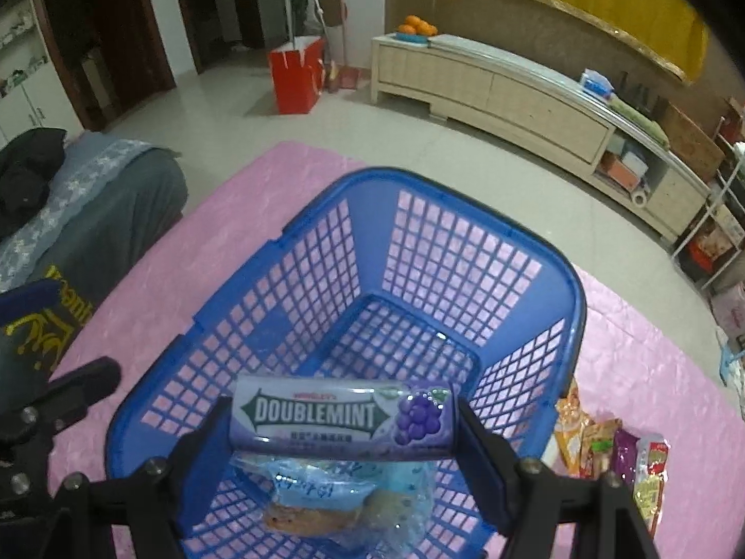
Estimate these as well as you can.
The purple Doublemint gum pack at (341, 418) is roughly 0.027 m across.
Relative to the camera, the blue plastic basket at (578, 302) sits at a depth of 0.146 m.
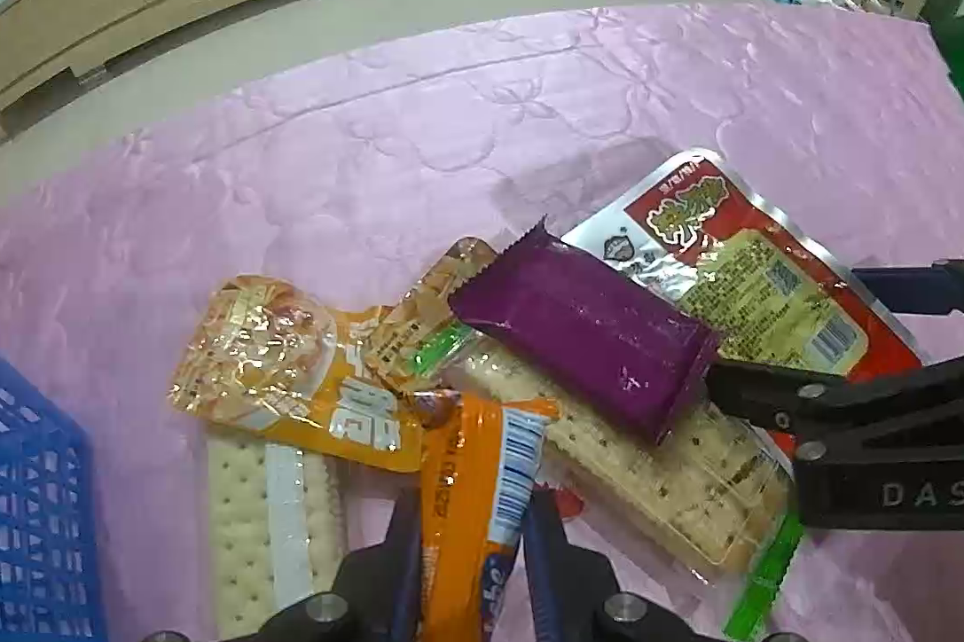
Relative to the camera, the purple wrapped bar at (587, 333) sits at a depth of 0.164 m.
